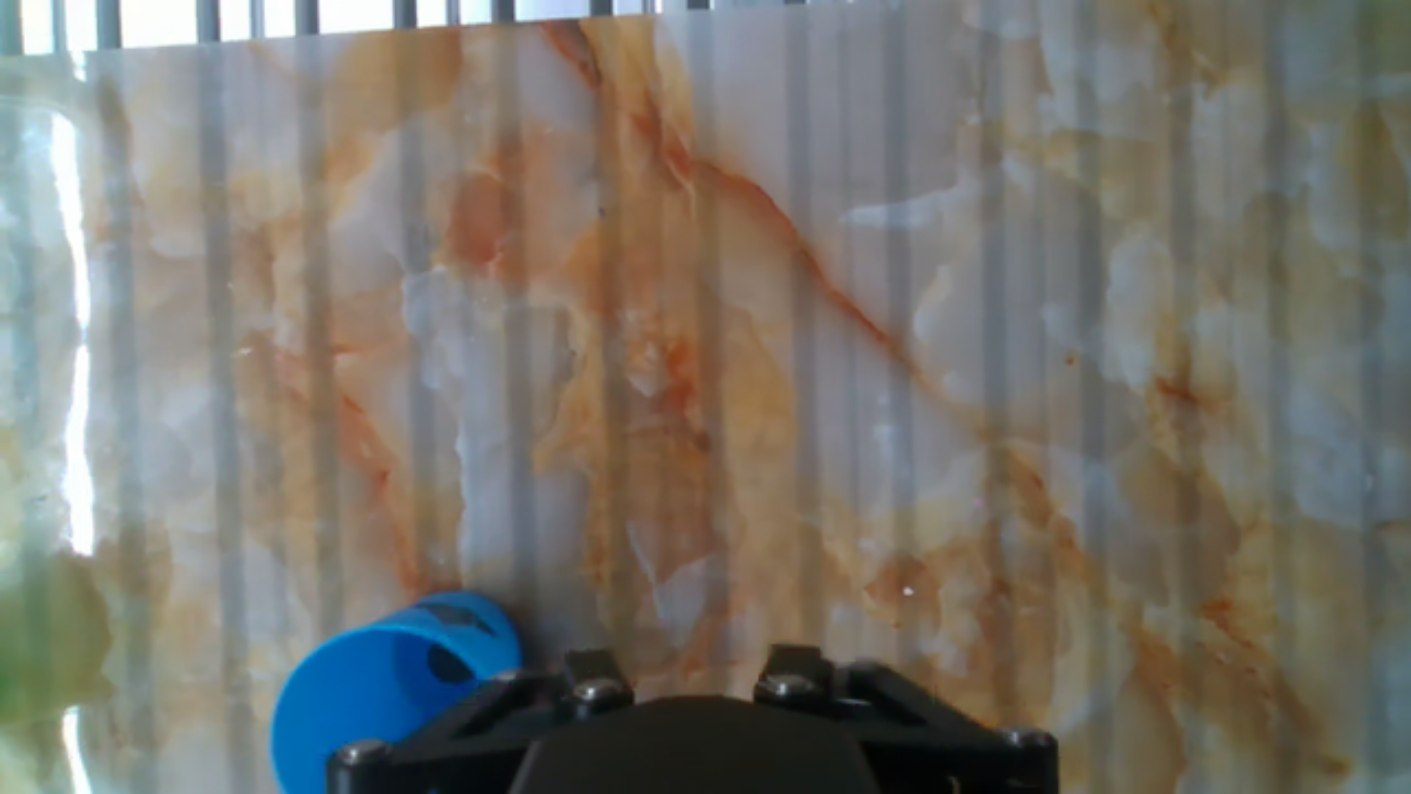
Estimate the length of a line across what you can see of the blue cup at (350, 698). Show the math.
Physical span ≈ 9.3 cm
Edge pixels: (271, 750), (496, 606)
Span in the image = √((496 − 271)² + (750 − 606)²) = 267 px
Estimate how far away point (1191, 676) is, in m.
0.42
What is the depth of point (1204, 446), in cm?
42.0
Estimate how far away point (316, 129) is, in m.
0.41
